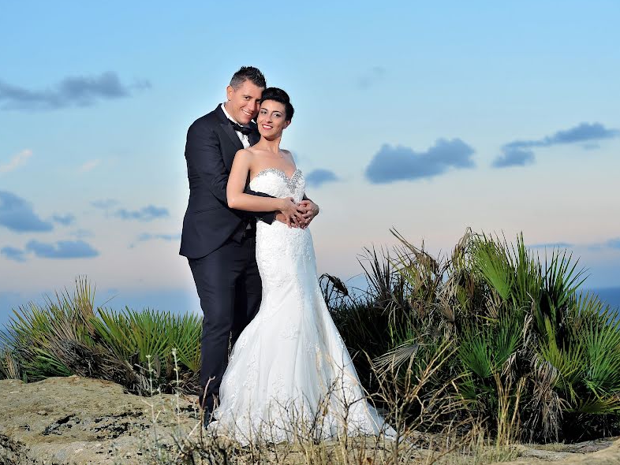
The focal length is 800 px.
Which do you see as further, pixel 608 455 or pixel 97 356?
pixel 97 356

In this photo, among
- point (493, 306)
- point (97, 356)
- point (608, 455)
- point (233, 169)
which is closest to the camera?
point (608, 455)

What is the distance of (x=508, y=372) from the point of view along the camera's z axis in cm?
695

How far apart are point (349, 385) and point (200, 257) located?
1599 mm

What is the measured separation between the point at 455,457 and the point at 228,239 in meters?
2.51

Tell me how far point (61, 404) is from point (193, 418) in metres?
1.50

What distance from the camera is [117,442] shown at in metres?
6.19

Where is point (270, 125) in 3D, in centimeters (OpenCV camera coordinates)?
(-30, -83, 621)

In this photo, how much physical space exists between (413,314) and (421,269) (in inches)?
17.0

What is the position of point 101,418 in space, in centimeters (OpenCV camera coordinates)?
(-184, 164, 705)

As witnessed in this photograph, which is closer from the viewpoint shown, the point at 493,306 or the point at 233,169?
the point at 233,169

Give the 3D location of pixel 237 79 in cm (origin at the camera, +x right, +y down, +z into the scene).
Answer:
(-61, -127, 667)

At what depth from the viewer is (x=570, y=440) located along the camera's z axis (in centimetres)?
732

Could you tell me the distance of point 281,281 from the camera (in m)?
6.31

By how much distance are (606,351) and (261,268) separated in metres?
3.49

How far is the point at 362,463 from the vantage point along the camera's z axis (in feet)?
14.6

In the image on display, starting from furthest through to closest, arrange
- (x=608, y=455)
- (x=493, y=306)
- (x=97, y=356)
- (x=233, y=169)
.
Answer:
(x=97, y=356)
(x=493, y=306)
(x=233, y=169)
(x=608, y=455)

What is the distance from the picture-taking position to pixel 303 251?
6.34 meters

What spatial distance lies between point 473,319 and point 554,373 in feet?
3.03

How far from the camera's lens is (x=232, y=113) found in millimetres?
6788

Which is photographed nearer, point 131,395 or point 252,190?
point 252,190

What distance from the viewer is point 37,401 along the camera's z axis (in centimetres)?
772

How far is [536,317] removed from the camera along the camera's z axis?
7372mm
